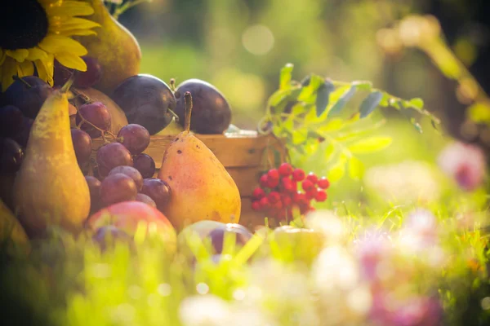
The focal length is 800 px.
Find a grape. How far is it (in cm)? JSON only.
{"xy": [118, 189], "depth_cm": 66.8}
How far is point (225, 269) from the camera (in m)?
0.549
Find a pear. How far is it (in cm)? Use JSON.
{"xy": [51, 172], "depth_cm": 63.7}
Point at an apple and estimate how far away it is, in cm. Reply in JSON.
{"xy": [132, 220], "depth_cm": 63.8}
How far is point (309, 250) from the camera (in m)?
0.629
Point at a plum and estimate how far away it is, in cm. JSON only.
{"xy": [145, 102], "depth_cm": 80.6}
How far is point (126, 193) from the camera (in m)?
0.670
